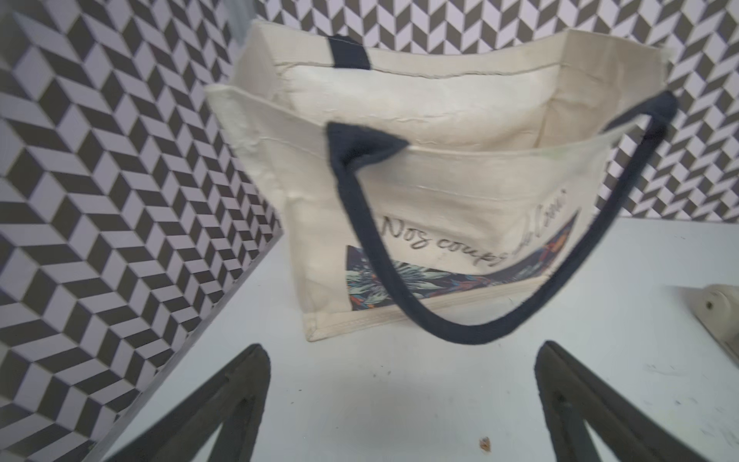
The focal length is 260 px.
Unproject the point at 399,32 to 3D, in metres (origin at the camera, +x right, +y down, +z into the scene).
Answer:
(0.033, -0.295, 0.403)

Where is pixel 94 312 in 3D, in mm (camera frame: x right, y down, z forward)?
(-278, 71, 252)

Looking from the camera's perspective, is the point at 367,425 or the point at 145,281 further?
the point at 145,281

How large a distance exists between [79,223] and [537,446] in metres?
0.448

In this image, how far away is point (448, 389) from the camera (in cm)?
26.1

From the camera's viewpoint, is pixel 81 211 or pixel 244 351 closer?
pixel 244 351

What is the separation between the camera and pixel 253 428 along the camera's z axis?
0.082 metres

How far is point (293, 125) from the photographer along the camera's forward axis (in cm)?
14.0

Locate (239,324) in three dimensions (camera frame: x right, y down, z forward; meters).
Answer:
(-0.186, 0.114, 0.346)

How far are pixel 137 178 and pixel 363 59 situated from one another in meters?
0.269

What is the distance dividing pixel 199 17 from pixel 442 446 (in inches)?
21.21

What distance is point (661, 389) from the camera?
25.3 cm

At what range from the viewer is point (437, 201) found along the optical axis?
16.2 cm

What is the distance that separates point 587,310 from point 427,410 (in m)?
0.251

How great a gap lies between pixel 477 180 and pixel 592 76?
0.202 meters

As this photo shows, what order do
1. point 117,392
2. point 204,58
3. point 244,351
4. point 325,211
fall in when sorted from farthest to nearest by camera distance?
point 204,58 → point 117,392 → point 325,211 → point 244,351

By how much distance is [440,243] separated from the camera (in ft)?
0.639

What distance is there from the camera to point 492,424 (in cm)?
23.4

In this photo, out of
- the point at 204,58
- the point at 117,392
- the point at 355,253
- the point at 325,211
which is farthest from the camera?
the point at 204,58

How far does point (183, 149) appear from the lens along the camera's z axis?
1.080ft

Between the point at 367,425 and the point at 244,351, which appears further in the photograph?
the point at 367,425

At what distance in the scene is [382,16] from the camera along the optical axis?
39.6cm
